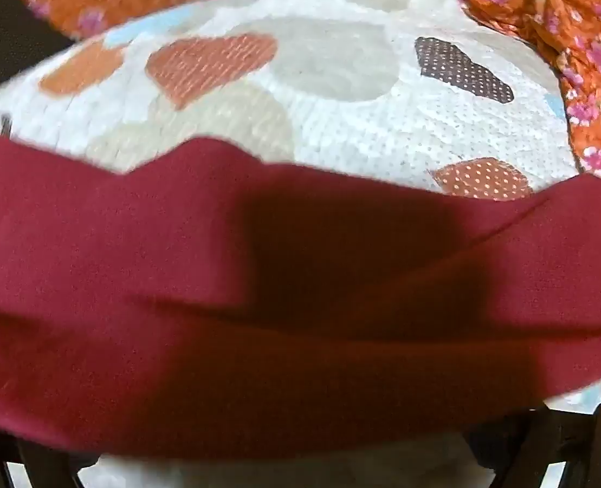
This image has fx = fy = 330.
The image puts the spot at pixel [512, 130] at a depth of 0.162 metres.
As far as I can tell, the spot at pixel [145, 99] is 0.163 metres from the camera.
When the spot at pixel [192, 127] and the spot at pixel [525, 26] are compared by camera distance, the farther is the spot at pixel [525, 26].
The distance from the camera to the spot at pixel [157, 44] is 0.203 metres.
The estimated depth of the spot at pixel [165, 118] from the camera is 0.153 metres.
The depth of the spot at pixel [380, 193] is 0.124 metres.
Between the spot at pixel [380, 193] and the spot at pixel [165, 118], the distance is 0.113 metres.
